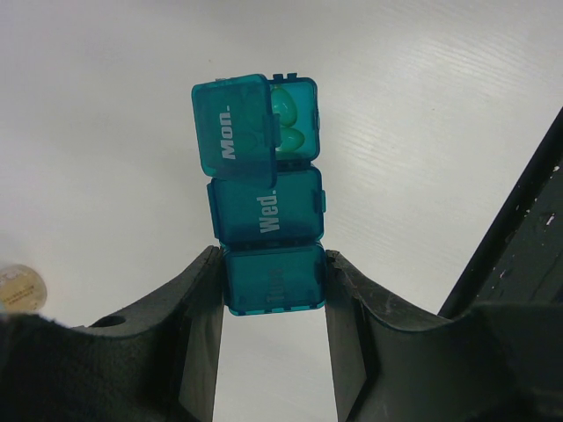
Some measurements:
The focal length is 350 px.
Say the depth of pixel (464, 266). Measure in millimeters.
281 millimeters
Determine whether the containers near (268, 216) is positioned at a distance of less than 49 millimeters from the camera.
No
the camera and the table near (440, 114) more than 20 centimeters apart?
Yes
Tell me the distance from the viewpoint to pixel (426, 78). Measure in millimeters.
254 millimeters
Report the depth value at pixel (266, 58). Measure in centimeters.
26.2 centimeters
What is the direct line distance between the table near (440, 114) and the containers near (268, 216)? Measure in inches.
7.8 inches
